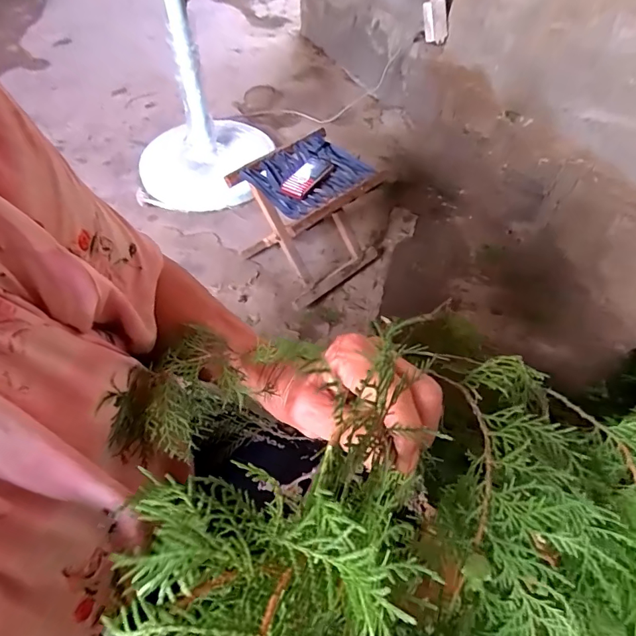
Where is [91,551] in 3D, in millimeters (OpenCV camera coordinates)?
(-134, 139, 263)

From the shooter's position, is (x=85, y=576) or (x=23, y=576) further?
(x=85, y=576)

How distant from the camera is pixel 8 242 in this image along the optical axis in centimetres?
21.1

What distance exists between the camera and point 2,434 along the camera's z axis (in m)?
0.206

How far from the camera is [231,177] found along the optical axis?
89.6 centimetres

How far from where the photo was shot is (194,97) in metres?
1.077

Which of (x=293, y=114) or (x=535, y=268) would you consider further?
(x=293, y=114)

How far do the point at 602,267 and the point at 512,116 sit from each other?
1.277 ft

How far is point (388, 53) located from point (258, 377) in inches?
52.77

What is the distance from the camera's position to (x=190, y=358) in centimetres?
30.1

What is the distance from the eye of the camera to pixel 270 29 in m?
1.680

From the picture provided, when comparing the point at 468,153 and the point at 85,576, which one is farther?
the point at 468,153

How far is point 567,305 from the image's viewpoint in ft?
3.248

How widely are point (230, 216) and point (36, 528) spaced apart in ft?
3.240

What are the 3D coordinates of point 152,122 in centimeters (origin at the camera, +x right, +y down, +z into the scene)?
(-50.6, -59.7, 135.2)

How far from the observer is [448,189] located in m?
1.194

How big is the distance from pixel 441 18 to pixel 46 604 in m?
1.279

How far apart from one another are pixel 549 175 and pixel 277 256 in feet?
2.074

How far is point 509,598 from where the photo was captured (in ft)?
0.656

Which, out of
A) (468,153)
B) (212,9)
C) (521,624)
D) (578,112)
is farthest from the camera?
(212,9)

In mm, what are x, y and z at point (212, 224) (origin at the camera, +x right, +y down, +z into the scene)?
(-265, -236, 1117)

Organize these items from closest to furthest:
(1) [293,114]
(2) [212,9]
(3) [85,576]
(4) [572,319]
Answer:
(3) [85,576] → (4) [572,319] → (1) [293,114] → (2) [212,9]

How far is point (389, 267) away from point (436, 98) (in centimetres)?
51.9
